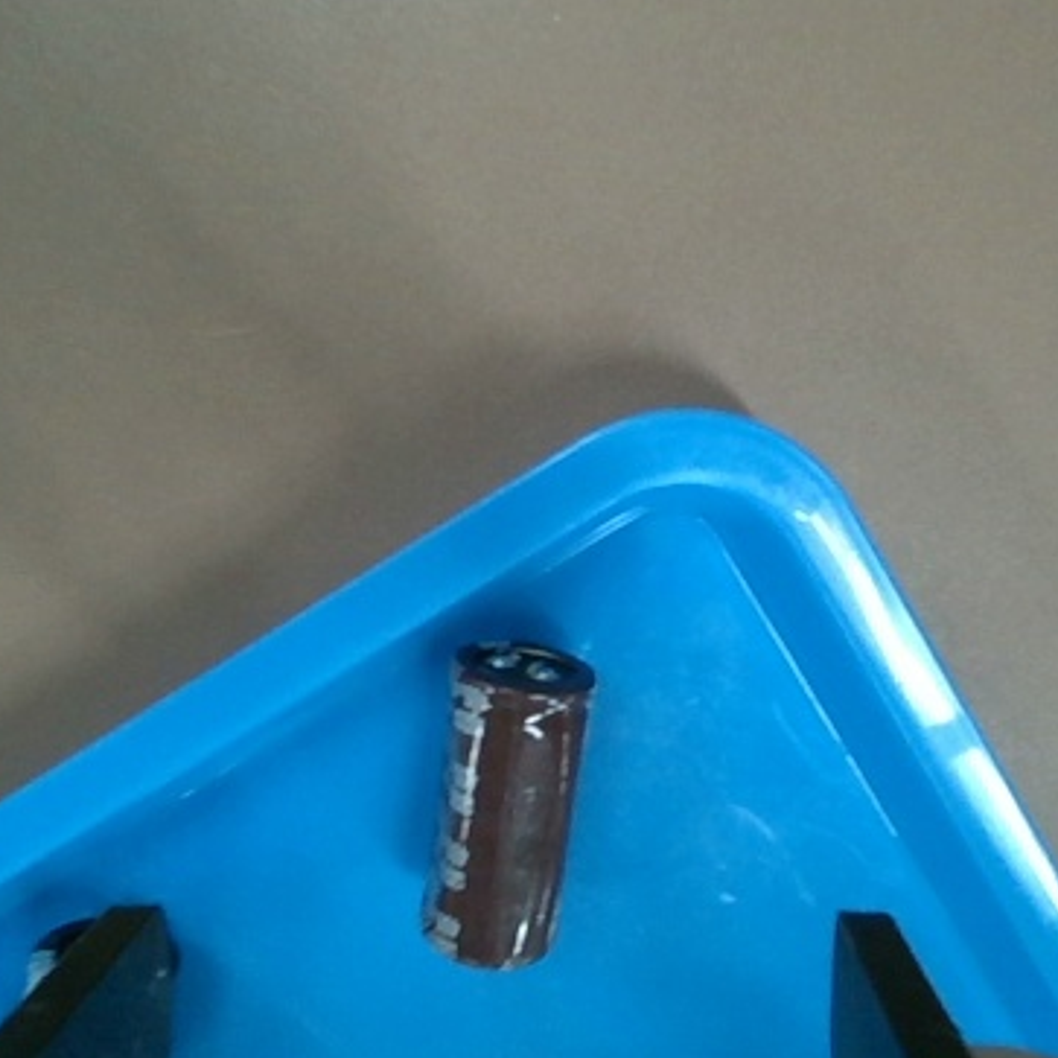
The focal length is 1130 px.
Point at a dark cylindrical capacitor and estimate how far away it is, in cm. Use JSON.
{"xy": [520, 695], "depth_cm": 21.4}
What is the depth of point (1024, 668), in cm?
25.0
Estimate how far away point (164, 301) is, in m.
0.227
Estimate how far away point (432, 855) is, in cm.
25.3
